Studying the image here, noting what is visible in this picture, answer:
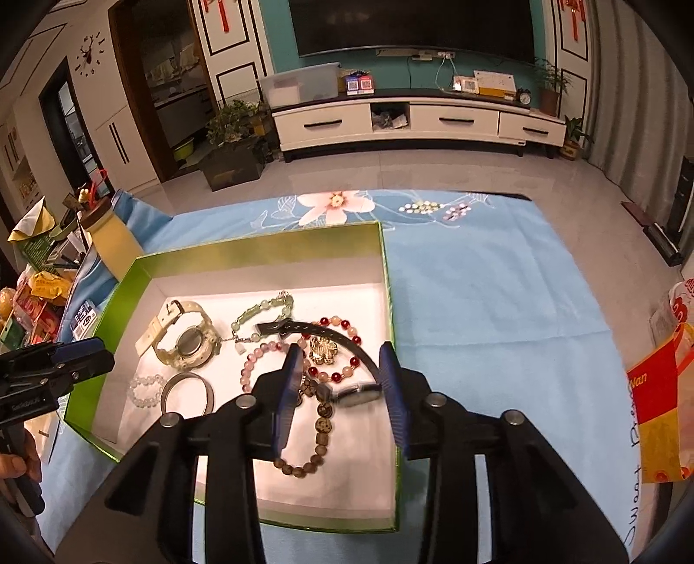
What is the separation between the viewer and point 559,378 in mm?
160

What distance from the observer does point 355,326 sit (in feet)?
0.749

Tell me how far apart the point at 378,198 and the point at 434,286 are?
0.557 feet

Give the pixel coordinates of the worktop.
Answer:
[499,304]

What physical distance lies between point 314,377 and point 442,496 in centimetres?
16.7

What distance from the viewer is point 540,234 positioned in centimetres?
27.5

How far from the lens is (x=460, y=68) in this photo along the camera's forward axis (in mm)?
1252

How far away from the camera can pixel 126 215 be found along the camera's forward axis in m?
0.343

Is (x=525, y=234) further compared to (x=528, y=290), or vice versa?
(x=525, y=234)

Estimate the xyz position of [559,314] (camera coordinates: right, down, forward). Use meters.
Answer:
(0.215, 0.031, 0.198)

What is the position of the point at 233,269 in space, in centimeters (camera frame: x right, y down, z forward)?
(-10.8, -1.3, 24.7)

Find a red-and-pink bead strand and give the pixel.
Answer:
[343,352]

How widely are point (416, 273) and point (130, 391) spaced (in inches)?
13.10

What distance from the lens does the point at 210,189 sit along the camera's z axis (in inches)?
64.11

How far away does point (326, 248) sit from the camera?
0.737ft

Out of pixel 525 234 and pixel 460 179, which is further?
pixel 460 179

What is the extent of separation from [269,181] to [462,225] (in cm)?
144.5

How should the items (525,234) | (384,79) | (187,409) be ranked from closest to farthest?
(187,409)
(525,234)
(384,79)

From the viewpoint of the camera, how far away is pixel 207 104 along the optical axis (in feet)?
8.618
